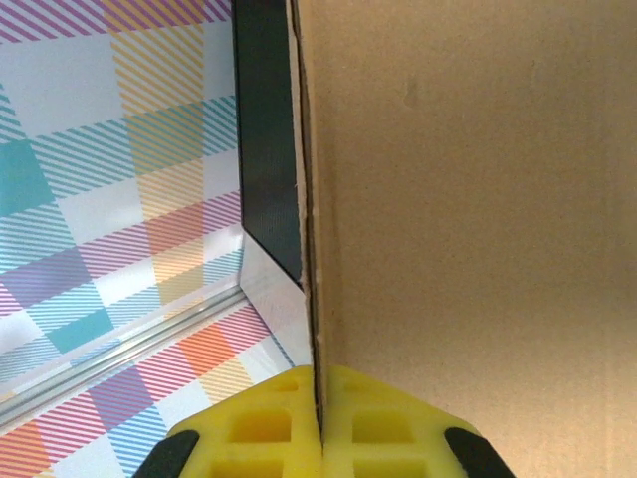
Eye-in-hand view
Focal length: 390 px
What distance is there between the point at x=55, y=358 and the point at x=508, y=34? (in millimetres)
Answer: 776
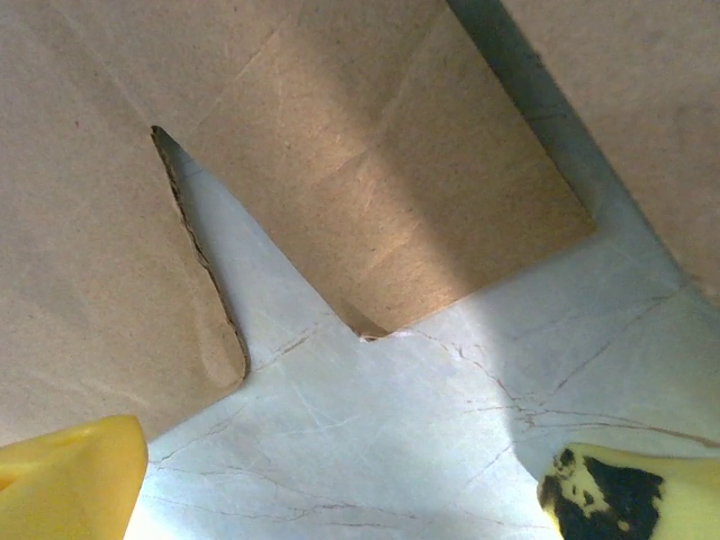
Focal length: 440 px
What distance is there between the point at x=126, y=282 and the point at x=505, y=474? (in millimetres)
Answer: 79
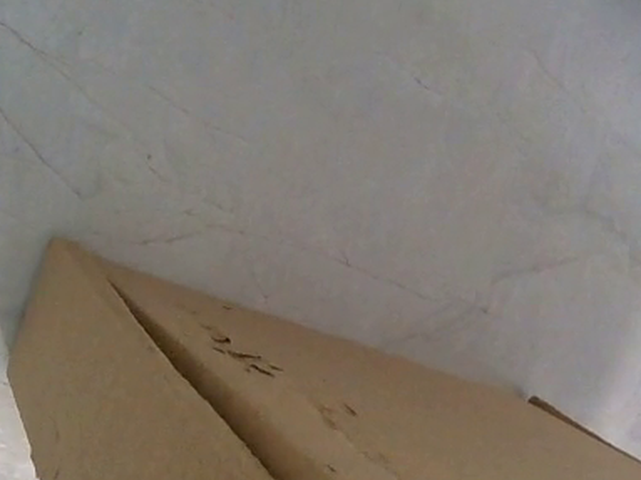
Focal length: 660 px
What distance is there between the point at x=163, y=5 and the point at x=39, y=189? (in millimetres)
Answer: 70
